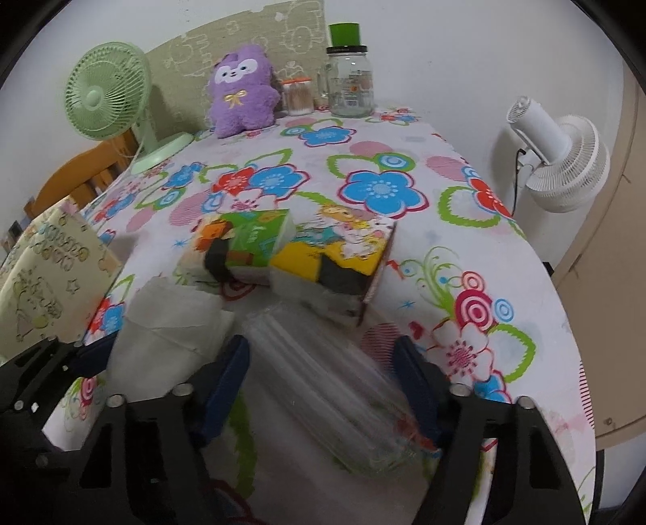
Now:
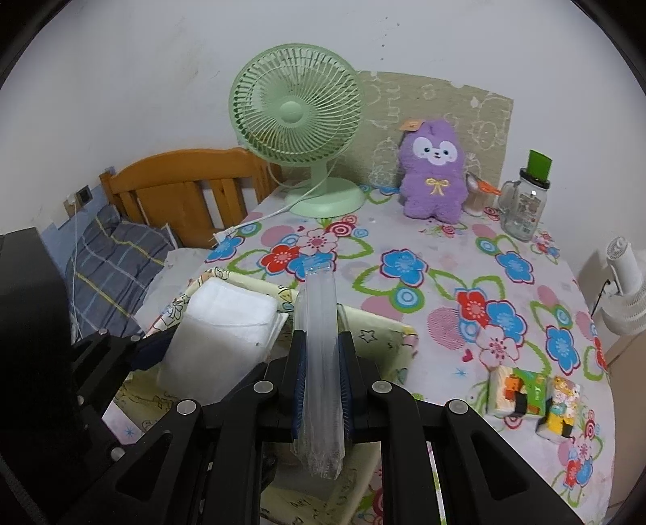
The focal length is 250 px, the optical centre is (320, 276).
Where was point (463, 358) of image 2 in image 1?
[192, 229]
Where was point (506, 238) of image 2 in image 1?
[329, 120]
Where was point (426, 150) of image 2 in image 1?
[224, 74]
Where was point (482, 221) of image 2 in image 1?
[306, 116]
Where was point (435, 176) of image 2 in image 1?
[231, 92]
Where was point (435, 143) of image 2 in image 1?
[234, 65]
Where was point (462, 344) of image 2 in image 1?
[198, 216]
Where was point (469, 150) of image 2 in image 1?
[286, 59]
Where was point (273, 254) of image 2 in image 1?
[103, 210]
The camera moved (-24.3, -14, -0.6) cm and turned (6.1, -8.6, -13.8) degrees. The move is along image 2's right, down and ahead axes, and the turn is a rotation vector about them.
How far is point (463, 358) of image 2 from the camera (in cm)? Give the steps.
In image 1: (192, 229)
Lens distortion: too large to triangulate
Depth: about 24.1 cm
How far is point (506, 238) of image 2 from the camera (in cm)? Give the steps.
In image 1: (329, 120)
Lens distortion: too large to triangulate
Depth: about 40.0 cm
